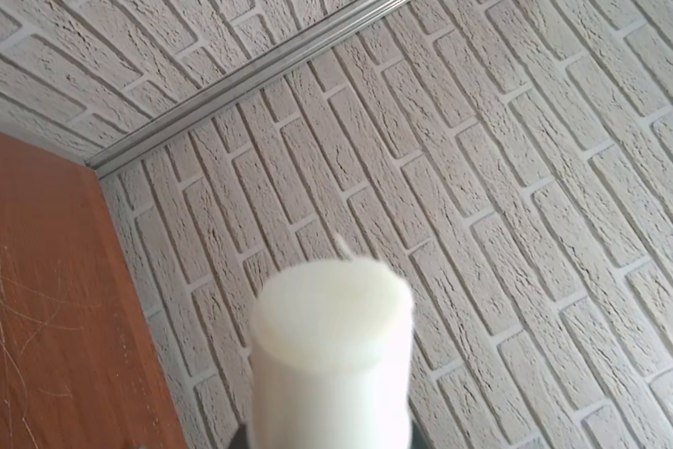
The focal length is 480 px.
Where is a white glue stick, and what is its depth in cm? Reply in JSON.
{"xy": [328, 429], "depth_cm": 6.3}
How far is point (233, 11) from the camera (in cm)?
67.4
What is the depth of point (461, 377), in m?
0.652
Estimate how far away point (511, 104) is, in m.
0.719
